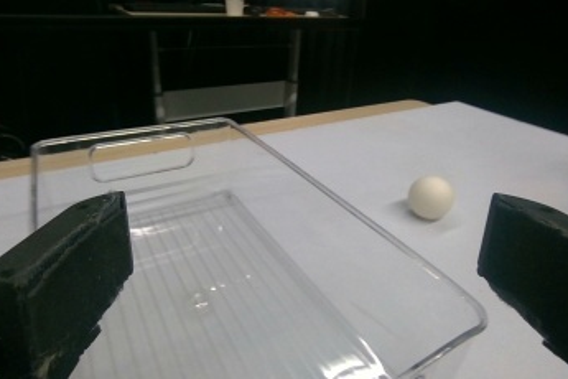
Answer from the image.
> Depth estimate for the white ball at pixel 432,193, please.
32.2 centimetres
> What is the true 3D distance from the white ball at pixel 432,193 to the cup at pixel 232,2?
122.4 centimetres
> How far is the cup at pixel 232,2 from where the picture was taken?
130.6 centimetres
